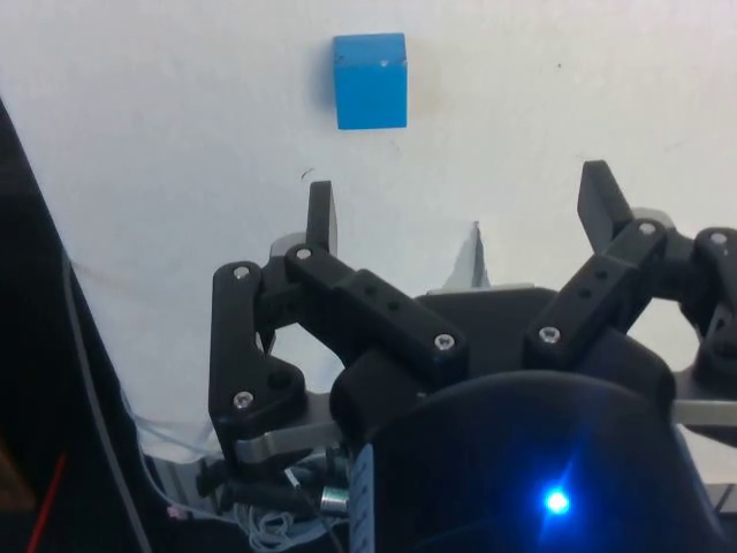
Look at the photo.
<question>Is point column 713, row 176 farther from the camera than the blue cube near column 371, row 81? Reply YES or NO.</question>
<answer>YES.</answer>
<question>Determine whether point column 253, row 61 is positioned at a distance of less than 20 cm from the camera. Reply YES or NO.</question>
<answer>NO.</answer>
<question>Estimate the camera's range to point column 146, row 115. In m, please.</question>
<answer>0.556 m.</answer>
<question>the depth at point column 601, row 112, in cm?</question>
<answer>55.2 cm.</answer>
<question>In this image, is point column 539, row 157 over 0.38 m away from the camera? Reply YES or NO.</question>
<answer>YES.</answer>
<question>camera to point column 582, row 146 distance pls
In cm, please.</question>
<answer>57.2 cm.</answer>
